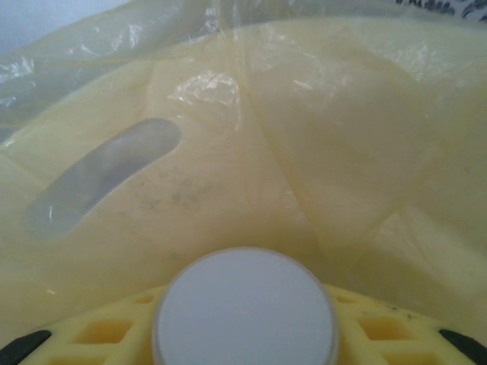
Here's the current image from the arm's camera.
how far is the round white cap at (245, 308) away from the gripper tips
0.026 m
